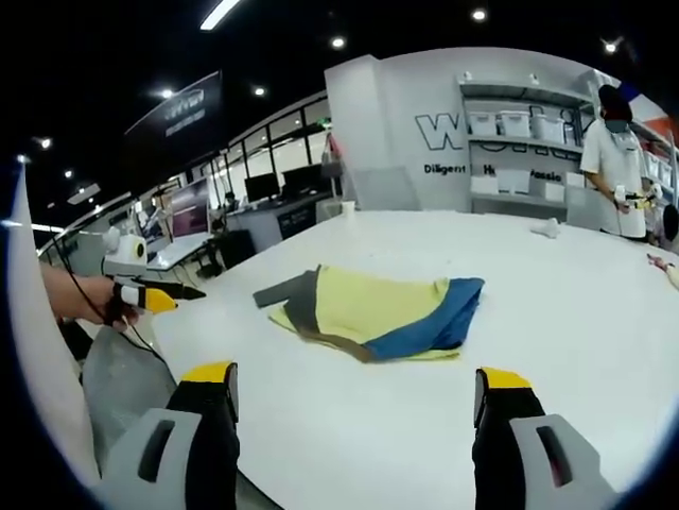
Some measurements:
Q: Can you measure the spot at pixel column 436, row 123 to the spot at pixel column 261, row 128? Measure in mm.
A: 3739 mm
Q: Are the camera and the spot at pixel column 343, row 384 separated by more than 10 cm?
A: yes
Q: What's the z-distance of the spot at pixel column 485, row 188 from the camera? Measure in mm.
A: 1745 mm
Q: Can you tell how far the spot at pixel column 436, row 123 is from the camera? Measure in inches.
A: 84.6 in
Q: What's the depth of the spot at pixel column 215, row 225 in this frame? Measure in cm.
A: 399.7 cm
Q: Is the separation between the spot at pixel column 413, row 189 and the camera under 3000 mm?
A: yes
